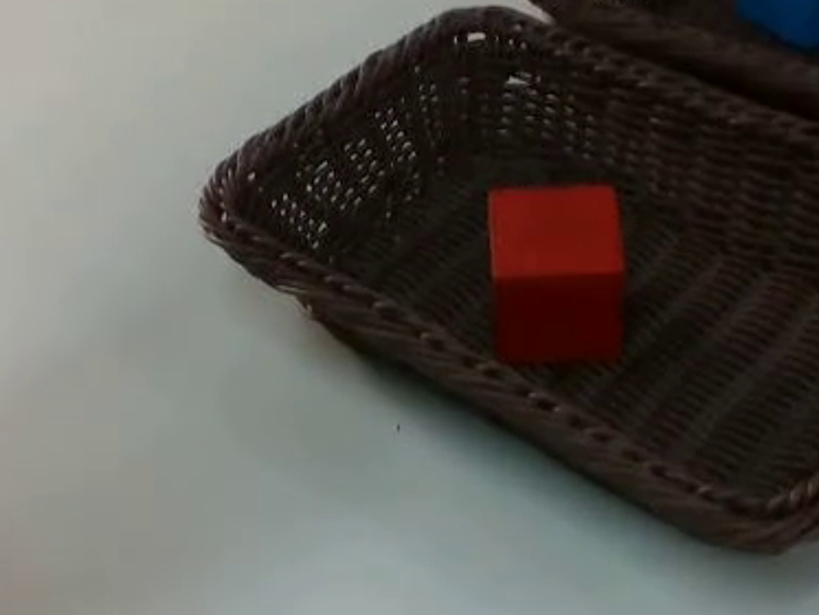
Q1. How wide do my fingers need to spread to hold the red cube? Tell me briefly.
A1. Probably around 0.048 m.

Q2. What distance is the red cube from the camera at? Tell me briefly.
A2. Depth: 0.500 m.

